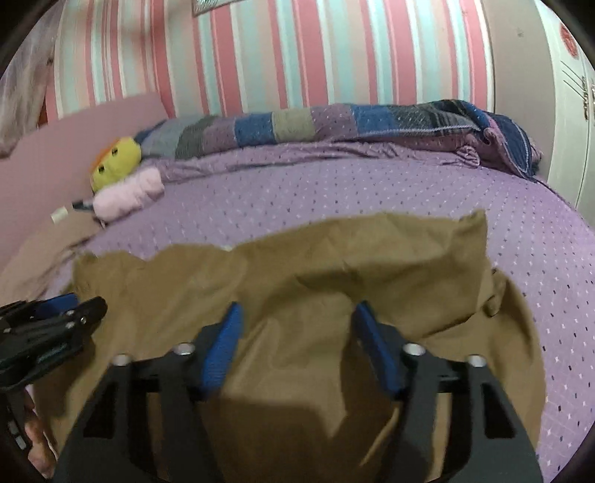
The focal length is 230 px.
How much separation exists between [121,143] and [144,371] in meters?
1.143

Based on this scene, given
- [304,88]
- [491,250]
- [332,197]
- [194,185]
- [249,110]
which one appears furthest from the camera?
[249,110]

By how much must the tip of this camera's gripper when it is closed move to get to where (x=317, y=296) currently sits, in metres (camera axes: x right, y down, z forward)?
(0.011, -0.005, 0.007)

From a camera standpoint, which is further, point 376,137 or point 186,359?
point 376,137

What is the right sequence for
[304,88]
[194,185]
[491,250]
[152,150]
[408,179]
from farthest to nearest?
[304,88]
[152,150]
[194,185]
[408,179]
[491,250]

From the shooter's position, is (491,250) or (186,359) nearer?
(186,359)

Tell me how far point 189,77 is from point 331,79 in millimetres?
918

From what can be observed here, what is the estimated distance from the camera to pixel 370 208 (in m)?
0.470

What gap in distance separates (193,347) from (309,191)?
532 millimetres

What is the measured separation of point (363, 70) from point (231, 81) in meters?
0.785

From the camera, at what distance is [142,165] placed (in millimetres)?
840

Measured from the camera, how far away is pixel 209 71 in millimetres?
1059

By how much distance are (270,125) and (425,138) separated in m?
0.614

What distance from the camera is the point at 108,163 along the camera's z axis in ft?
2.358

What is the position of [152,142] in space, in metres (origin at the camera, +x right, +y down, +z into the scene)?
(-0.708, -0.495, 0.873)

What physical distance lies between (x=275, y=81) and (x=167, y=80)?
800 mm

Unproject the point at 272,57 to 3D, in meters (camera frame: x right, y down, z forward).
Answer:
(-0.147, -1.075, 0.991)

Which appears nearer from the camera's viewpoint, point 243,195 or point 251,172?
point 243,195

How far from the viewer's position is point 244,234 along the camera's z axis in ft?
1.422

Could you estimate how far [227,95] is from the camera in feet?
3.807

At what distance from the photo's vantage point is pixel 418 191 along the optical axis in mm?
525

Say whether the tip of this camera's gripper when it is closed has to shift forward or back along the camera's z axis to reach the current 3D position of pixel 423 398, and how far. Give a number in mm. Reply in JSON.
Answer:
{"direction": "back", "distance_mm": 82}

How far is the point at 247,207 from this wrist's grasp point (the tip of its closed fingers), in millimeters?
439

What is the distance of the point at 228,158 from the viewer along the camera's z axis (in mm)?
816

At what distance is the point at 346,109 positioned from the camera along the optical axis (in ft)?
2.481

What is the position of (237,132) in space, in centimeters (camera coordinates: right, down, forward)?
(-24.7, -45.2, 82.9)

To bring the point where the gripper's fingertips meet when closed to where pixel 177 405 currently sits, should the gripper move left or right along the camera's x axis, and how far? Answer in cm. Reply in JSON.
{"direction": "left", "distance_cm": 3.4}
